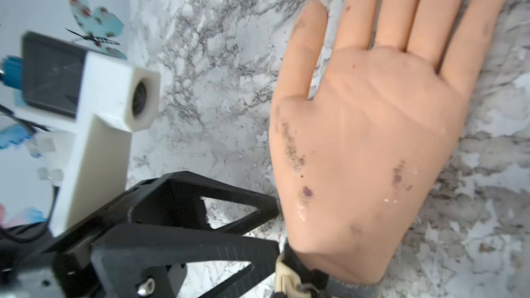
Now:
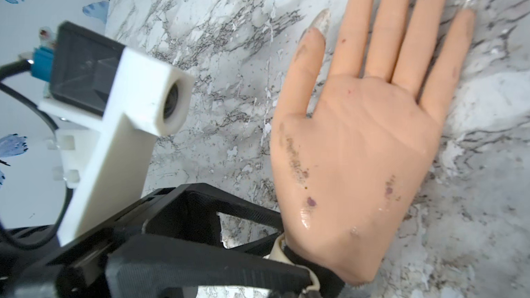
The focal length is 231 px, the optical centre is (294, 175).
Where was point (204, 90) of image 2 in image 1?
[231, 63]
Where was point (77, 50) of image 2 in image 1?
moved
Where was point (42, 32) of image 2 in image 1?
out of view
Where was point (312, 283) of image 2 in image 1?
moved
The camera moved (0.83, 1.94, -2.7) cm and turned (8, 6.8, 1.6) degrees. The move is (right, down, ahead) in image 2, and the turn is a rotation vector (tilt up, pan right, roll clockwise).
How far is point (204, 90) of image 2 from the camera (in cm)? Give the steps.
Match in image 1: (231, 63)
Lens distortion: small, but non-square pixels can throw off triangulation
Depth ≈ 26.3 cm
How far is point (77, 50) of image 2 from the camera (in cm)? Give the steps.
Match in image 1: it moved, so can't triangulate
Depth ≈ 9.2 cm
